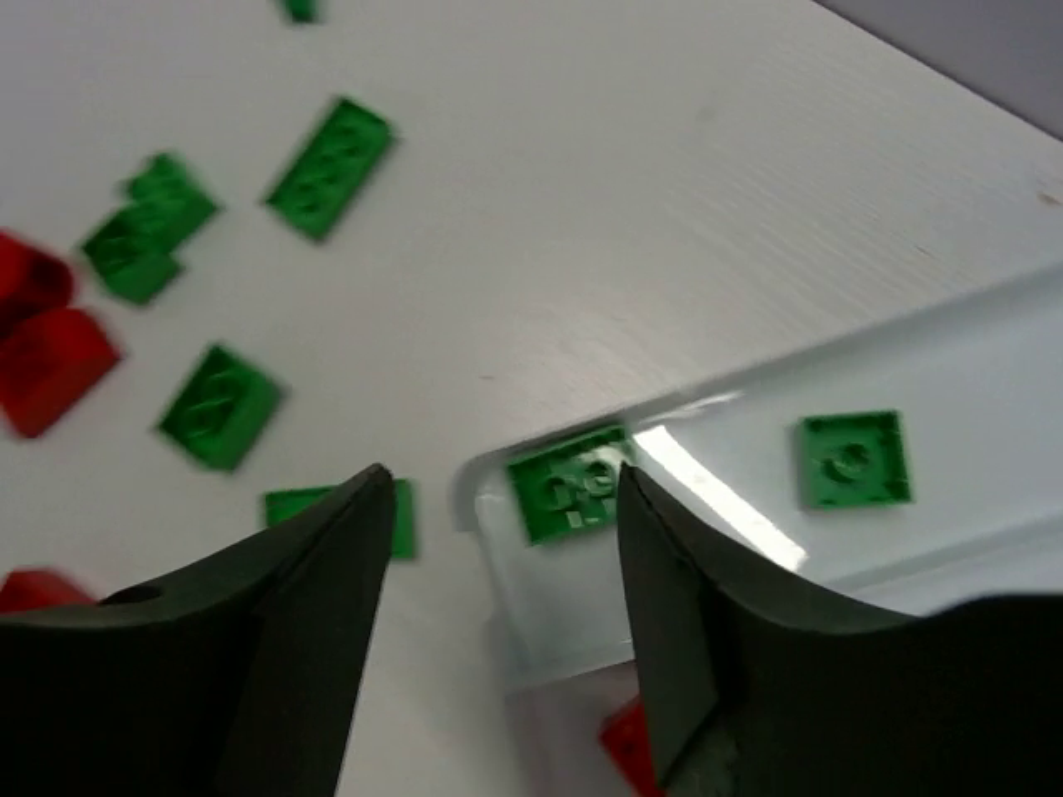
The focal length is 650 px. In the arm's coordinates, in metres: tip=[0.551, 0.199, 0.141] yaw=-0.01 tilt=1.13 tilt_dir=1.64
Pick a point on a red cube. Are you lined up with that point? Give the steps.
Red cube: at (57, 352)
Where the gripper would land if it went straight down: (557, 512)
Offset right in the picture ≈ -0.230 m
Offset up in the picture ≈ 0.074 m
Picture right, in the arm's axes = (cos(yaw), sin(yaw)) = (cos(-0.01), sin(-0.01)) = (1.000, -0.010)
Picture up, in the arm's axes = (-sin(yaw), cos(yaw)) = (0.010, 1.000)
Move = offset right × picture right + offset up × picture up = -0.230 × (1.000, -0.010) + 0.074 × (0.010, 1.000) = (-0.229, 0.076) m
Target = tip + move = (0.551, 0.199) + (-0.229, 0.076) = (0.322, 0.275) m
Distance to move = √((-0.229)² + 0.076²) = 0.241 m
Lined up (within 0.02 m)? 0.241 ≥ 0.02, so no
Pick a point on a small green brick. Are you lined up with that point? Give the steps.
Small green brick: at (216, 419)
Where the gripper would land if it went straight down: (557, 512)
Offset right in the picture ≈ -0.145 m
Offset up in the picture ≈ 0.040 m
Picture right, in the arm's axes = (cos(yaw), sin(yaw)) = (cos(-0.01), sin(-0.01)) = (1.000, -0.010)
Picture up, in the arm's axes = (-sin(yaw), cos(yaw)) = (0.010, 1.000)
Move = offset right × picture right + offset up × picture up = -0.145 × (1.000, -0.010) + 0.040 × (0.010, 1.000) = (-0.145, 0.041) m
Target = tip + move = (0.551, 0.199) + (-0.145, 0.041) = (0.406, 0.240) m
Distance to move = √((-0.145)² + 0.041²) = 0.151 m
Lined up (within 0.02 m)? 0.151 ≥ 0.02, so no
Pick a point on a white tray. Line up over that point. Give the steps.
White tray: at (969, 369)
Where the gripper would land if it went straight down: (557, 512)
Offset right in the picture ≈ 0.150 m
Offset up in the picture ≈ 0.050 m
Picture right, in the arm's axes = (cos(yaw), sin(yaw)) = (cos(-0.01), sin(-0.01)) = (1.000, -0.010)
Picture up, in the arm's axes = (-sin(yaw), cos(yaw)) = (0.010, 1.000)
Move = offset right × picture right + offset up × picture up = 0.150 × (1.000, -0.010) + 0.050 × (0.010, 1.000) = (0.150, 0.049) m
Target = tip + move = (0.551, 0.199) + (0.150, 0.049) = (0.701, 0.248) m
Distance to move = √(0.150² + 0.049²) = 0.158 m
Lined up to begin with (within 0.02 m)? 0.158 ≥ 0.02, so no
